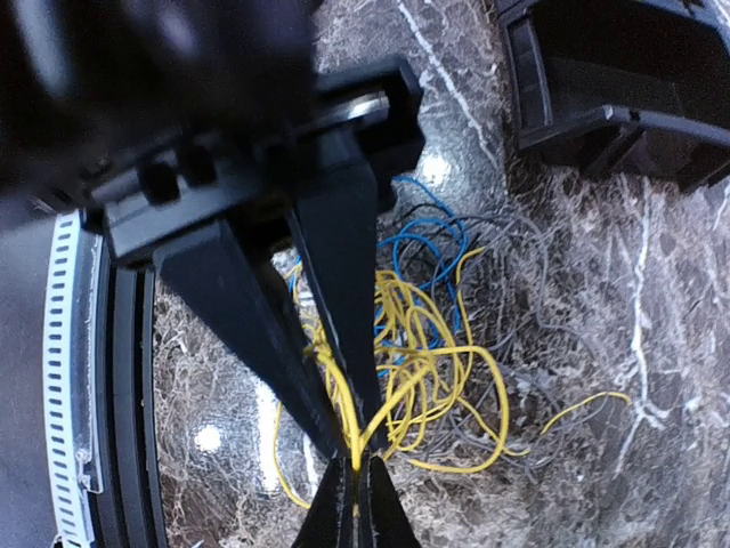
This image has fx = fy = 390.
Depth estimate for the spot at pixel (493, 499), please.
20.0 centimetres
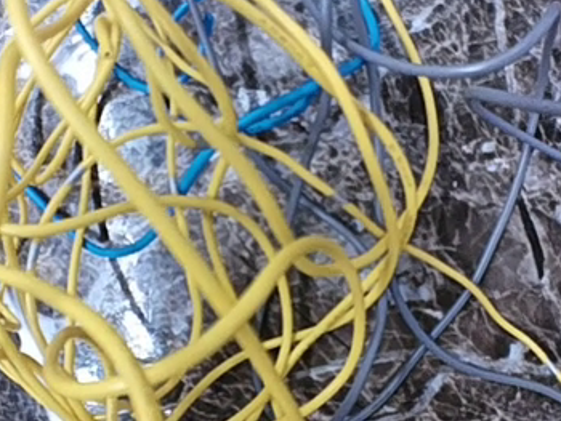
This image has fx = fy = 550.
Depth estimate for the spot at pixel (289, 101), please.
10.8 centimetres
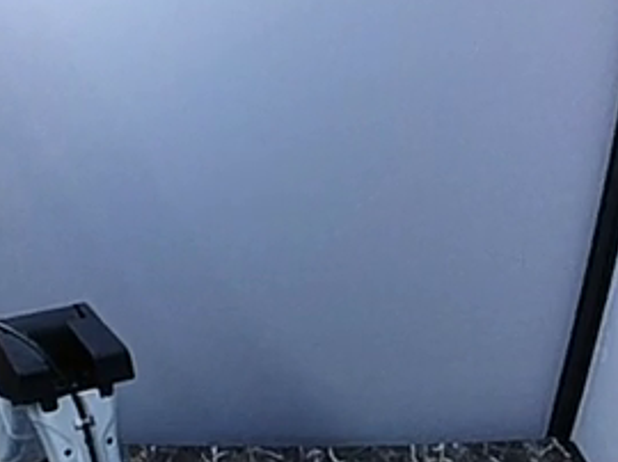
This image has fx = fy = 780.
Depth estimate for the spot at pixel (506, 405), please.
114.5 centimetres
